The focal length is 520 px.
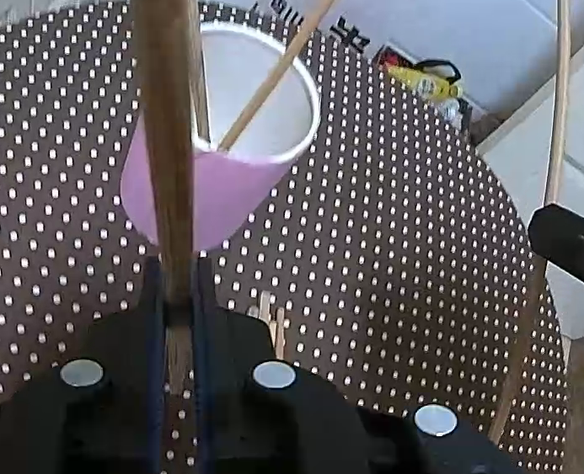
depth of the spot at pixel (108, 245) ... 0.276 m
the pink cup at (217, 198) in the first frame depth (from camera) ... 0.234 m
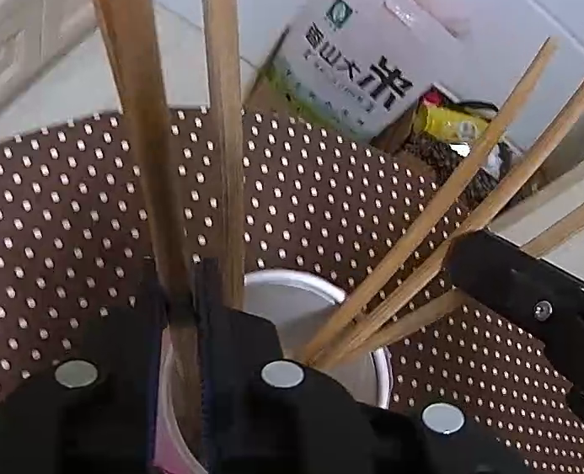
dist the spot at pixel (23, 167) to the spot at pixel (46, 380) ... 0.211 m
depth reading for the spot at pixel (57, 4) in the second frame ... 0.800 m
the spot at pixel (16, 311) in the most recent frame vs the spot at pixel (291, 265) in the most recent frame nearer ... the spot at pixel (16, 311) in the most recent frame
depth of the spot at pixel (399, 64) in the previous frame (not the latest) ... 1.109 m
